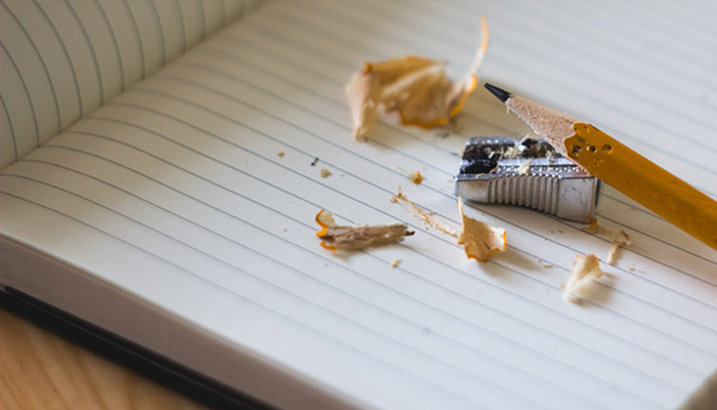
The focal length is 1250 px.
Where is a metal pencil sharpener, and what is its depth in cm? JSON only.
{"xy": [526, 177], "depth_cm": 20.8}
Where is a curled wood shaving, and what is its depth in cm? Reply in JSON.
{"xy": [411, 90], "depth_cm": 23.7}
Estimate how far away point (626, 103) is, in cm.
23.6
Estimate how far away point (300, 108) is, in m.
0.230
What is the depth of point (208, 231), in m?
0.204
